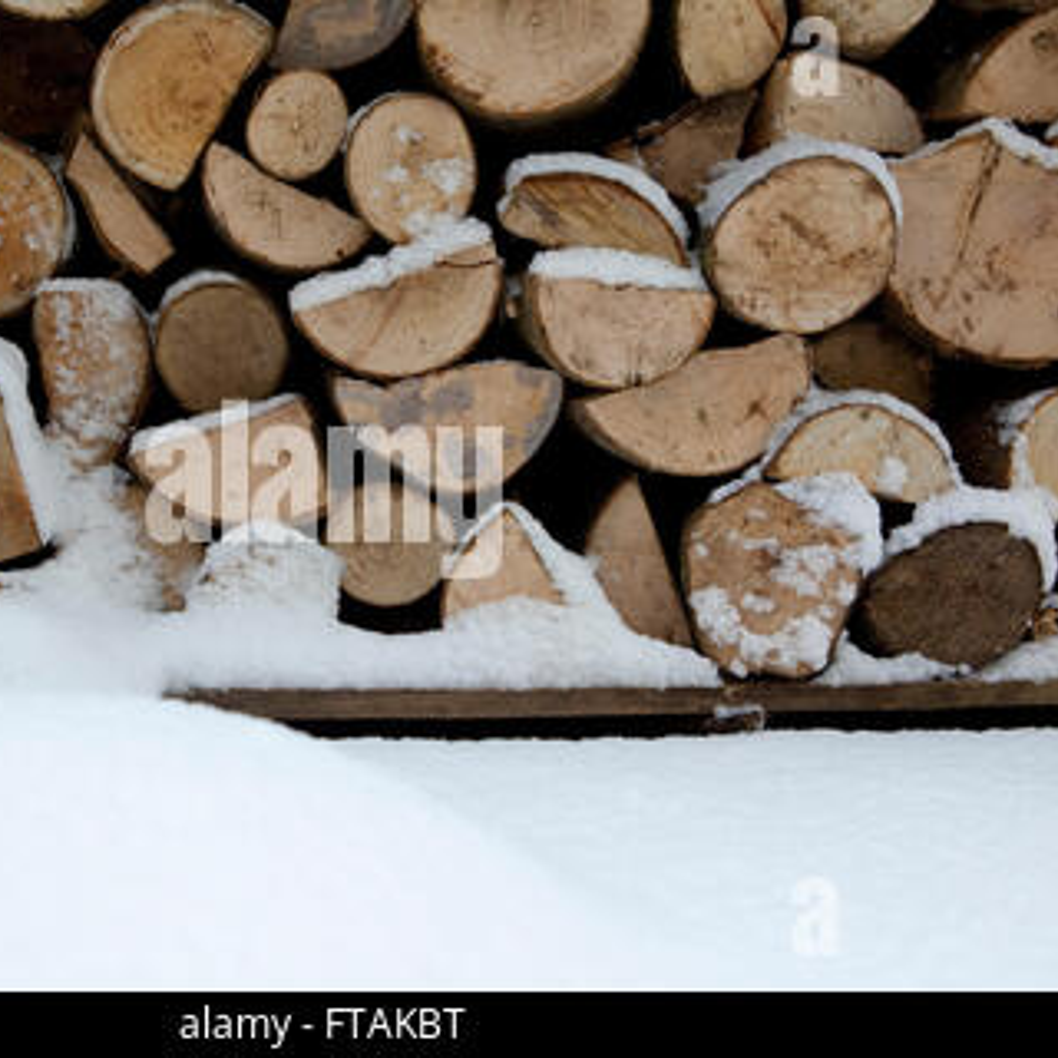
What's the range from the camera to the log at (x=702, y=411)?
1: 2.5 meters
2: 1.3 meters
2: 1.3 meters
